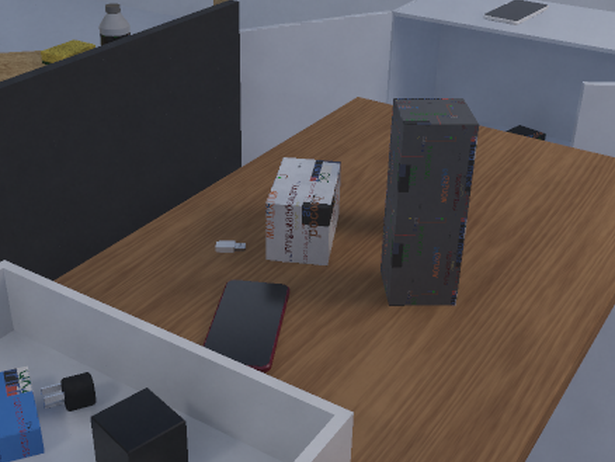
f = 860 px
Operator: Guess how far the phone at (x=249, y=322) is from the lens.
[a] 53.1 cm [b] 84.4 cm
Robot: b
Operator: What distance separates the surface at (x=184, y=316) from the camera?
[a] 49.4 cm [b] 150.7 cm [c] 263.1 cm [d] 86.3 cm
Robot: d
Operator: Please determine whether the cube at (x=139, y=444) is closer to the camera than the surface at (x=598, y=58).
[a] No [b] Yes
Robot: b
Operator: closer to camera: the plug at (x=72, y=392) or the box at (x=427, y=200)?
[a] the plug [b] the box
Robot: a
